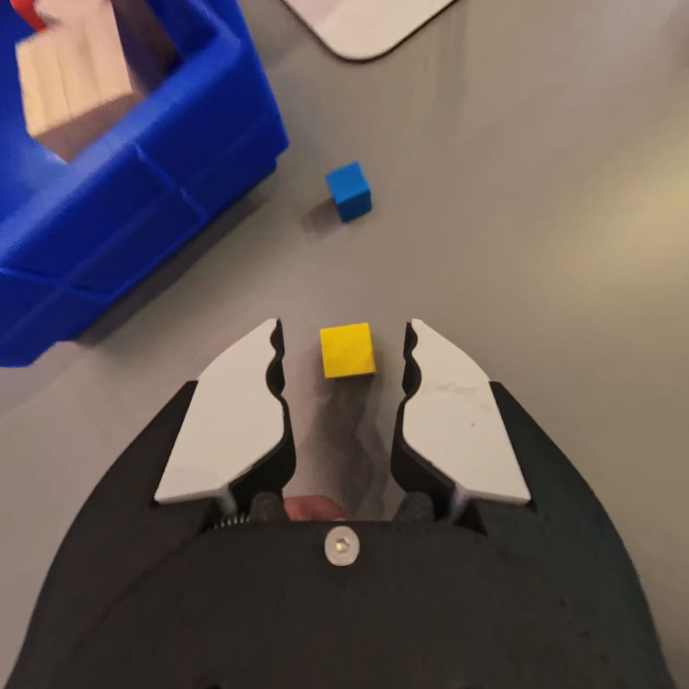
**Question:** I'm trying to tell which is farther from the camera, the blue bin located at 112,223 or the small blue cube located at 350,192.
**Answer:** The small blue cube

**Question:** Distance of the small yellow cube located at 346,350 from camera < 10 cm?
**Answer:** No

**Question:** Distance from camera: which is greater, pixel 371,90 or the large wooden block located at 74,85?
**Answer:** Pixel 371,90

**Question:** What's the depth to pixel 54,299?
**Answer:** 14.6 cm

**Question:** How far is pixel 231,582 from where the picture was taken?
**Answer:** 4.5 cm

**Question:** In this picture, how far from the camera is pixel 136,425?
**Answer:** 18.3 cm

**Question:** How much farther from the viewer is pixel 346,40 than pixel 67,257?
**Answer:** 6.3 cm

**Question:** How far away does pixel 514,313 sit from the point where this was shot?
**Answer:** 15.9 cm

